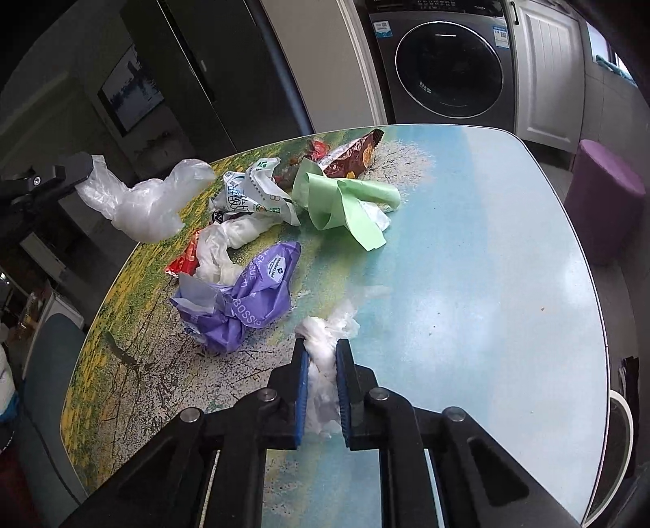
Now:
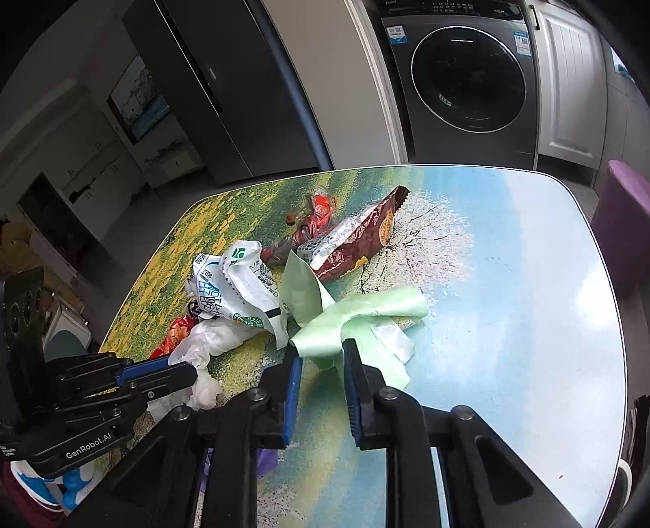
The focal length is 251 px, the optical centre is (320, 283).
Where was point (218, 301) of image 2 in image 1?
[244, 197]
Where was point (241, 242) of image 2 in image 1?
[263, 159]
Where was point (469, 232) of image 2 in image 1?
[432, 159]
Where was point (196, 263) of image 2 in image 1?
[225, 176]
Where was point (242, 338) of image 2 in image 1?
[259, 231]
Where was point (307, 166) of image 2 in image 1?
hidden
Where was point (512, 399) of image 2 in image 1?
[476, 246]
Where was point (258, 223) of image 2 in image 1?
hidden
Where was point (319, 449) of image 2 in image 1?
[328, 291]
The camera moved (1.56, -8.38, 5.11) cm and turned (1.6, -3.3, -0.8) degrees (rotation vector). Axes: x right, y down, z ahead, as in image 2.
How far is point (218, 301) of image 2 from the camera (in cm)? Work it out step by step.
In image 1: (244, 197)
Lens distortion: too large to triangulate
Depth ≈ 16.1 cm
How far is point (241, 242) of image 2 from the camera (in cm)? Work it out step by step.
In image 1: (263, 159)
Lens distortion: too large to triangulate
Depth ≈ 16.7 cm
